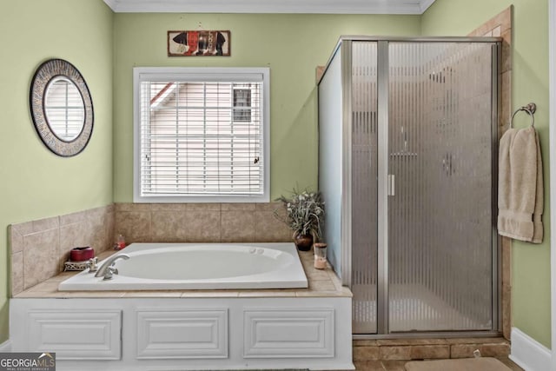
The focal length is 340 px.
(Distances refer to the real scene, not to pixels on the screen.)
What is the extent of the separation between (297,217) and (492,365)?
1650 mm

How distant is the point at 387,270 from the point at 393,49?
138 cm

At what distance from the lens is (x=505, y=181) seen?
2.01 m

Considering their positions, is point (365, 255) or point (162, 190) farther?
point (162, 190)

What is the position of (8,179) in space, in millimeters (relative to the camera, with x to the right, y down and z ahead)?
(-1527, -34, 1935)

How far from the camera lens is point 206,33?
3.13m

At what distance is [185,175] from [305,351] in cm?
191

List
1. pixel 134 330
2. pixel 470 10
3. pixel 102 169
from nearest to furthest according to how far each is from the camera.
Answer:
pixel 134 330
pixel 470 10
pixel 102 169

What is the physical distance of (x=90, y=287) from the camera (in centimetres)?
204

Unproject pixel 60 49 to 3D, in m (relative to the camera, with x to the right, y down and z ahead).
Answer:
(-1.52, -0.96, 2.39)

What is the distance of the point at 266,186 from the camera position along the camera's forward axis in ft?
10.5

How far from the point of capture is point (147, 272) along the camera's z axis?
281 centimetres

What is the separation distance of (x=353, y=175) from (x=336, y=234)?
1.47ft

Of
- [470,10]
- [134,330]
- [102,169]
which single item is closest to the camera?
[134,330]

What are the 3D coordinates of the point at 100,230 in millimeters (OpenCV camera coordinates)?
(-1515, 385, 2914)

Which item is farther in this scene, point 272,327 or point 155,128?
point 155,128

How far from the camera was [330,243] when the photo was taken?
2570 millimetres

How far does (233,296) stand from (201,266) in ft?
3.43

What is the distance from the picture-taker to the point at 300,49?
125 inches

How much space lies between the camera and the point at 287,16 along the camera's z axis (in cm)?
317

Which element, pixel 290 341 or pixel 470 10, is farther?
pixel 470 10

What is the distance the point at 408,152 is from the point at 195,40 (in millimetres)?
2175

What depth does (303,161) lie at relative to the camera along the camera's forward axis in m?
3.20
